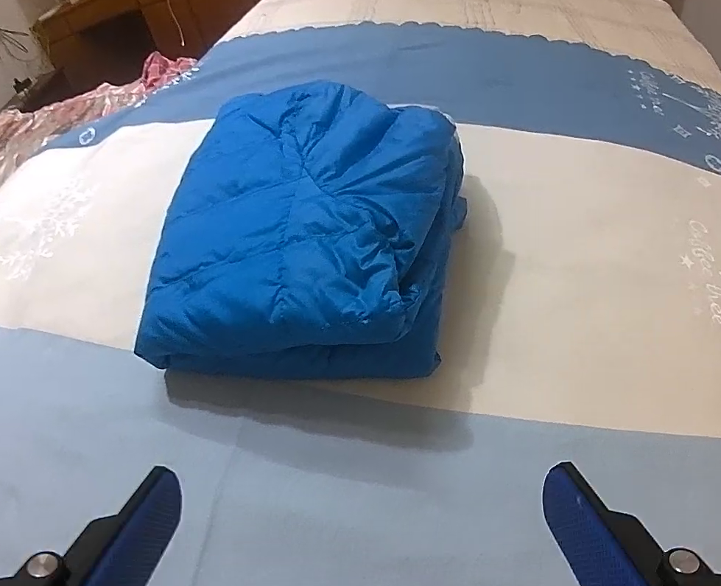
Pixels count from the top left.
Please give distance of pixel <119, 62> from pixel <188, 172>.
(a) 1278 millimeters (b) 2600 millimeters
(b)
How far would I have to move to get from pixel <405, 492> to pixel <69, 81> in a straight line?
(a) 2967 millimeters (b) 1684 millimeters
(a)
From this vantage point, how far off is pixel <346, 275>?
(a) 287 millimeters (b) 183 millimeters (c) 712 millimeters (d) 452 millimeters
(a)
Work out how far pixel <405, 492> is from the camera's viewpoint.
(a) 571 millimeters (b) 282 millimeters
(b)
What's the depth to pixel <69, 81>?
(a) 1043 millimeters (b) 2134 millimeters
(b)
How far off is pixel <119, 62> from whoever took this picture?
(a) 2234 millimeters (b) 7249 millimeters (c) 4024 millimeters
(a)
